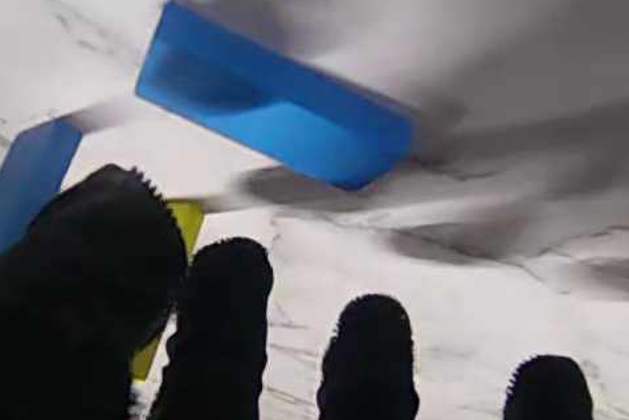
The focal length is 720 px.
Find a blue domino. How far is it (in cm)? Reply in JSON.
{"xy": [215, 78], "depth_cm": 11.4}
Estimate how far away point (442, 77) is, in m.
0.11
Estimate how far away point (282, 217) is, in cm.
17.0
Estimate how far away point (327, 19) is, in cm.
10.2
